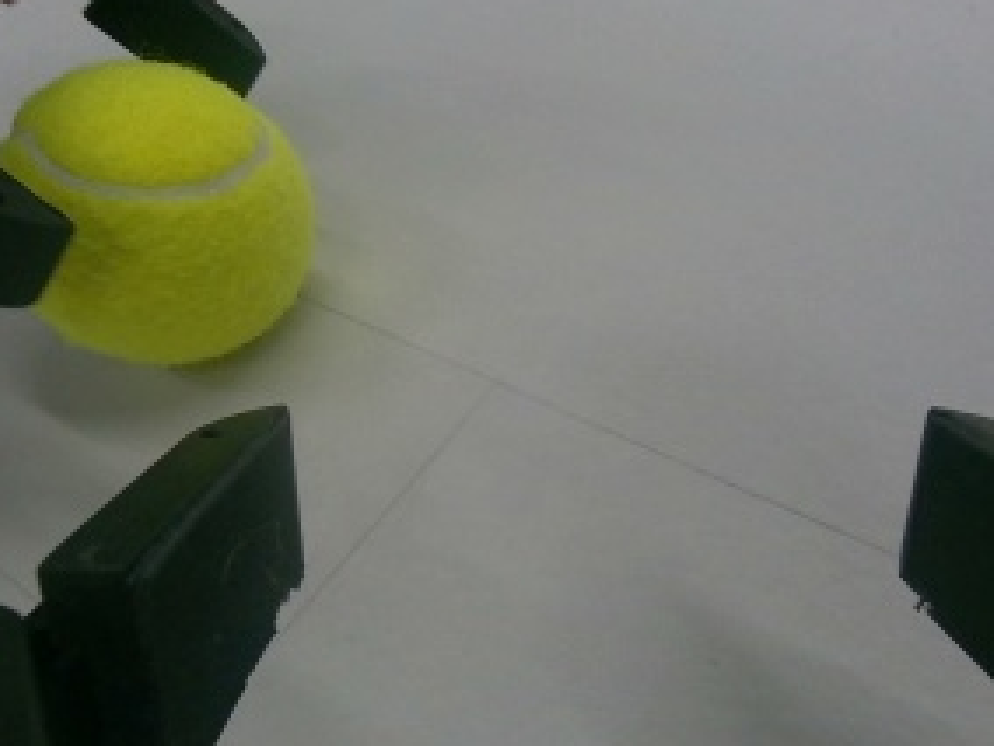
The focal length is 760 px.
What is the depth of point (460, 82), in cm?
26.5
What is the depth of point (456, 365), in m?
0.180
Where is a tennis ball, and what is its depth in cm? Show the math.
Position in the image: (141, 148)
Edge pixels: (124, 61), (201, 359)
Size in pixels = √((201 − 124)² + (359 − 61)²) = 308 px
Real size ≈ 6.3 cm
Depth = focal length × real size / size in pixels = 760 × 6.3 / 308 = 15.5 cm
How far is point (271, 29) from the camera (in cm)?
31.2
